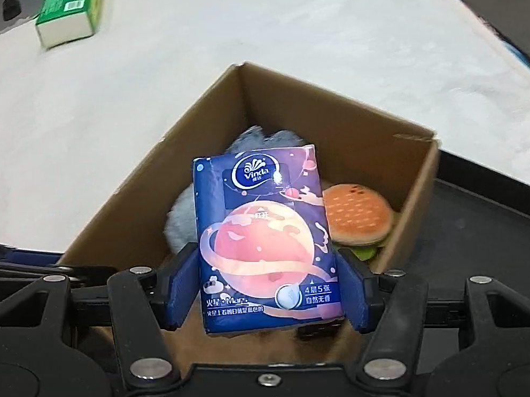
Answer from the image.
- For a person standing where the camera is and facing the same way, which hand, right or left, is nearer to the box at pixel (70, 12)?
- Left
- In a Ken Burns effect going from the tissue pack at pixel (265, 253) to the plush hamburger, does the view drift left or right?
- Right
- If the tissue pack should be pushed toward the plush hamburger, do the fingers go on its right or left side in the camera image?
- Left
- If you kept only the pixel columns with index below width / 2, would the part of the black tray at pixel (488, 224) still be visible?
- No
